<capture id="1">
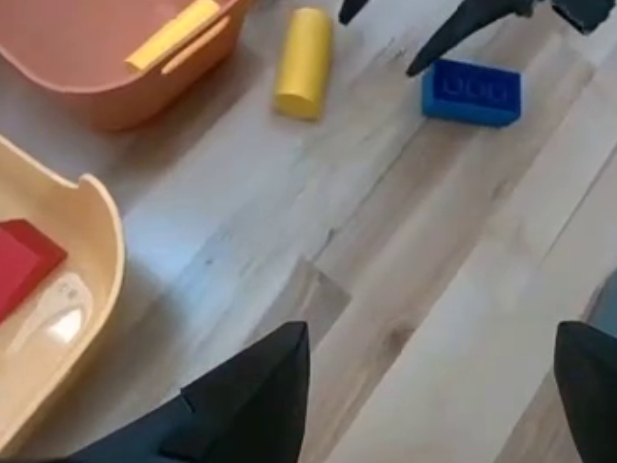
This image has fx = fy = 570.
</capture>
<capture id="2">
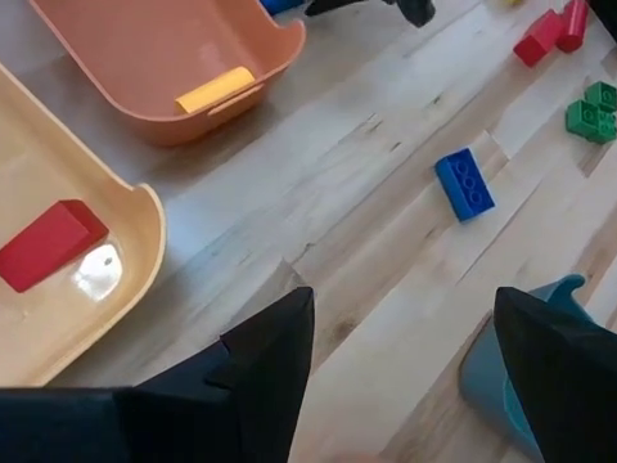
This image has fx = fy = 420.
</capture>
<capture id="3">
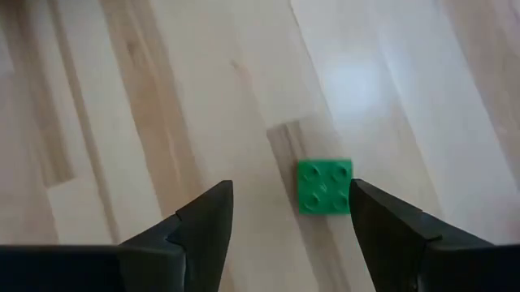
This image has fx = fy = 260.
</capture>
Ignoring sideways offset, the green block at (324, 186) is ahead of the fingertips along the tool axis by 0.04 metres.
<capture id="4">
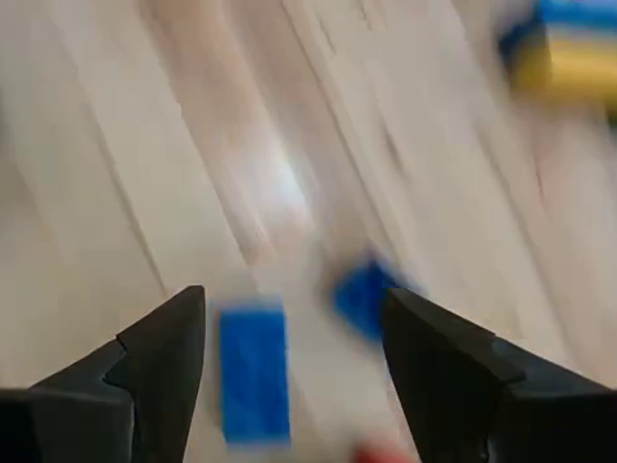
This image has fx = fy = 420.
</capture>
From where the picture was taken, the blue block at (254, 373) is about 0.20 metres away.
